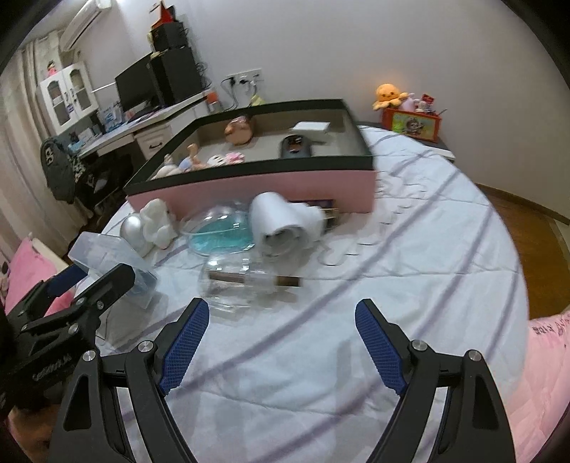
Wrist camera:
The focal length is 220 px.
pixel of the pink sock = Not in frame
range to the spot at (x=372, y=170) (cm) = 17
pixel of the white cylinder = (x=281, y=224)
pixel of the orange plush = (x=390, y=94)
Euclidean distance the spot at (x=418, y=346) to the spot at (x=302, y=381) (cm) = 8
